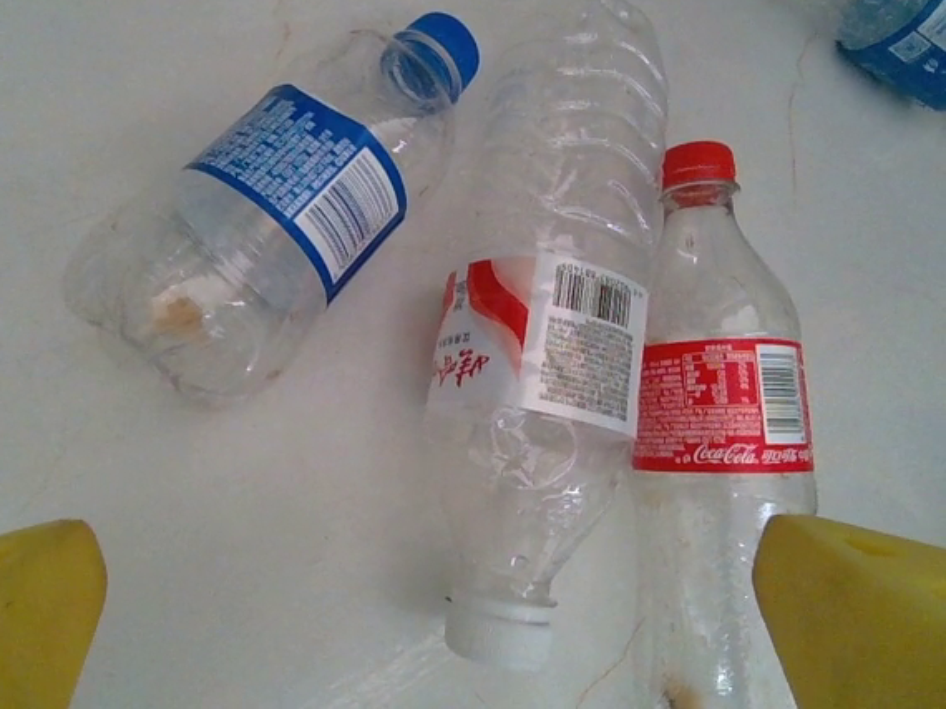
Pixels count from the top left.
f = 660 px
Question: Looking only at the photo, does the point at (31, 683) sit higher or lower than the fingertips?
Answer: Lower.

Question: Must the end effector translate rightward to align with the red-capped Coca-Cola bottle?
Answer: Yes.

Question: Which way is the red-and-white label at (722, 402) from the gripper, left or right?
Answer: Right.

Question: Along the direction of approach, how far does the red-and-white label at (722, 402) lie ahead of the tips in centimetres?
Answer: Around 11.6 cm.

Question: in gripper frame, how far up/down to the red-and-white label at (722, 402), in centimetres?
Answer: 5.2 cm down.

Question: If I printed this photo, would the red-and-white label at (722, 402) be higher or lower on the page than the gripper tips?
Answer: Higher.

